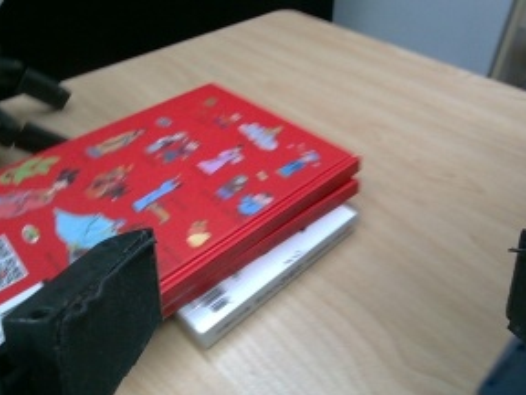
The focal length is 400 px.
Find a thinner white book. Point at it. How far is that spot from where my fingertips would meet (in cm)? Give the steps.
Where the fingertips would meet: at (329, 242), depth ~ 11.2 cm
Thinner white book: at (278, 266), depth ~ 23.6 cm
Forward = object depth - fingertip depth = 23.6 - 11.2 = 12.4 cm
Right of the fingertips ~ -2.1 cm
Down from the fingertips ~ 2.1 cm
Total distance = sqrt(forward**2 + right**2 + down**2) = sqrt(12.4**2 + (-2.1)**2 + 2.1**2) = 12.8 cm
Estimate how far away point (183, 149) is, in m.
0.285
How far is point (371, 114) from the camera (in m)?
0.388
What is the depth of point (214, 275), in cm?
22.0
